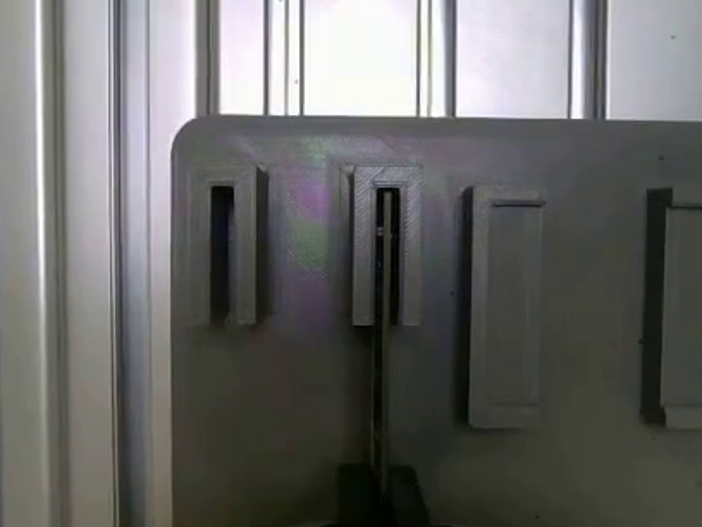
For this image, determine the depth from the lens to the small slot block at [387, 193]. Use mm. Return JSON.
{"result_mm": 157}
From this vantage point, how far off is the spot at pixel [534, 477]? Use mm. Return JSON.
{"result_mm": 173}
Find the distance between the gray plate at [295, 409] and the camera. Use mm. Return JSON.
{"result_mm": 170}
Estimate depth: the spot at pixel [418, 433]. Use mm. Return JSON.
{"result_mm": 172}
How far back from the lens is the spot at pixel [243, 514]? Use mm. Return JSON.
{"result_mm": 171}
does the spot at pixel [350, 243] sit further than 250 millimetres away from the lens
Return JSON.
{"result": false}
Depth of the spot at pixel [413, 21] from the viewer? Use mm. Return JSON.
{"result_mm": 177}
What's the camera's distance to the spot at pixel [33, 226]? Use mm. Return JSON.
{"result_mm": 173}
